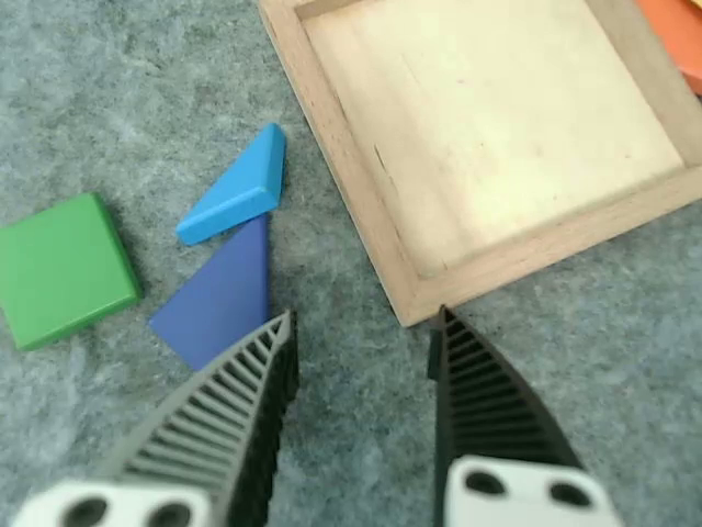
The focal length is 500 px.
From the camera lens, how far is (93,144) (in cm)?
16.3

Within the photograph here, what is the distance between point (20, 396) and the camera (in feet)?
0.482

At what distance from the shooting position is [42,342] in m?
0.143

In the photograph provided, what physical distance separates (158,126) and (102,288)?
5.7cm

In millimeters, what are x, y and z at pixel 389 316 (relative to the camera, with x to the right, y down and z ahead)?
(16, 19, 159)

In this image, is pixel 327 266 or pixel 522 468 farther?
pixel 327 266

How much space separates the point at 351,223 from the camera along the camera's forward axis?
165 millimetres

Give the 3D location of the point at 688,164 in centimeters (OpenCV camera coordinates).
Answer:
(12.3, -3.3, 17.7)

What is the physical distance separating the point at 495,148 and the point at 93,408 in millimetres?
155

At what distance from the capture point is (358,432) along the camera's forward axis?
153 mm

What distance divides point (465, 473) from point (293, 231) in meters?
0.097

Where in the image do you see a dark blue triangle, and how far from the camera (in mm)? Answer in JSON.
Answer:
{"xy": [219, 298], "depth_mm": 146}

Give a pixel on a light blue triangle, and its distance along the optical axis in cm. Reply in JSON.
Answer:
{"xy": [236, 197], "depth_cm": 14.8}

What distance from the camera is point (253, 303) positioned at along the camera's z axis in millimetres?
146

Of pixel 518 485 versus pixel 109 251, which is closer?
pixel 518 485

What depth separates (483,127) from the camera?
17.7 cm

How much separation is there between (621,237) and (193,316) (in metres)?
0.141

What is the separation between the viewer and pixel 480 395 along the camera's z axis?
10.5 centimetres

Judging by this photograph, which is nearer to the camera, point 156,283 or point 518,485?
point 518,485
